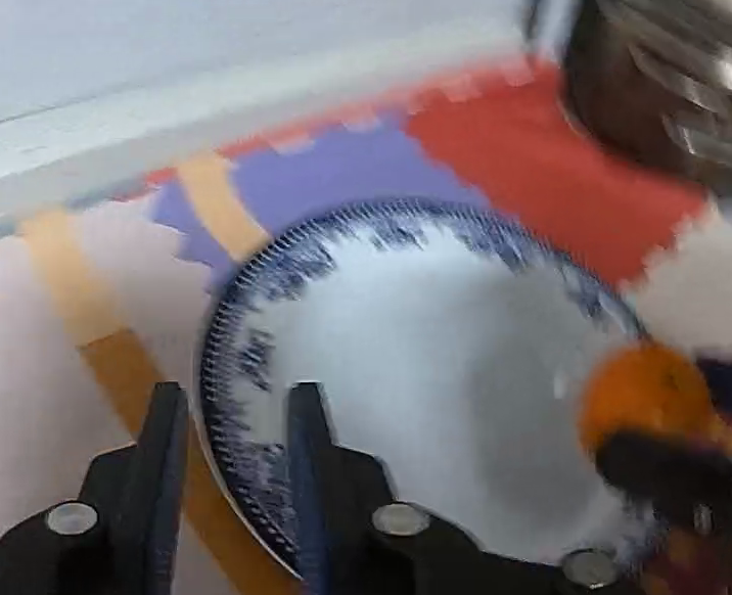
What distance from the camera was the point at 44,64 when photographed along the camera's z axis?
0.24 metres

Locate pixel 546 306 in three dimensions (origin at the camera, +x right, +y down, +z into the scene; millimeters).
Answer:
(92, 5, 309)

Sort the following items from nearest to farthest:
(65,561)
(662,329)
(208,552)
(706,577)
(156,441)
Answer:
1. (65,561)
2. (156,441)
3. (208,552)
4. (706,577)
5. (662,329)

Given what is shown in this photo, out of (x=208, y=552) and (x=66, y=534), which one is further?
(x=208, y=552)

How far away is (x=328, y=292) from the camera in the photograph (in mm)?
286

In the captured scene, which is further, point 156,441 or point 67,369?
point 67,369

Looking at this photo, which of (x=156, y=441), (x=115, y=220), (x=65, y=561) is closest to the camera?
(x=65, y=561)

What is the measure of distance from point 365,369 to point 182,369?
7.6cm

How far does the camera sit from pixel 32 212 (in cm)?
26.6

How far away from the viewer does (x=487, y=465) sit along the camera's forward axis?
0.24 metres

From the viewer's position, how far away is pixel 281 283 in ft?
0.91

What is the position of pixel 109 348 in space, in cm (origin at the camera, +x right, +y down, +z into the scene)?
(-10.6, 2.2, 24.6)

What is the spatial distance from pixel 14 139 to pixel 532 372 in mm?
263

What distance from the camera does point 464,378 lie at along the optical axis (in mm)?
272

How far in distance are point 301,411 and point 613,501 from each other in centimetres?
18.1

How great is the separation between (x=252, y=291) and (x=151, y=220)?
73 mm

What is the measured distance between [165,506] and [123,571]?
0.02 m

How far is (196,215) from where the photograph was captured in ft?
1.01

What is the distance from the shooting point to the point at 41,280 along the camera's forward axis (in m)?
0.26

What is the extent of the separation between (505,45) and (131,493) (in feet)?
1.49

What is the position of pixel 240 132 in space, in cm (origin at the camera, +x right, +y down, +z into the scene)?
(-6.7, -9.0, 32.9)

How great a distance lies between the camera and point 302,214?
1.066ft
